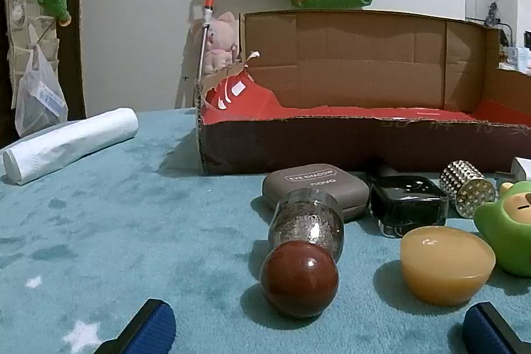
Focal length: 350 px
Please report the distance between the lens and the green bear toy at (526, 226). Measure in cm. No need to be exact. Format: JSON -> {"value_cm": 12}
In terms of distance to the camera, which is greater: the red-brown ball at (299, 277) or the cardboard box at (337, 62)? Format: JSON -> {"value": "cardboard box"}
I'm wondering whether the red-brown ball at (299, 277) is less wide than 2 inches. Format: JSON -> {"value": true}
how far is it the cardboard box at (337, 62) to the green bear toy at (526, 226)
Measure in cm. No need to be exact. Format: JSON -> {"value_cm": 39}
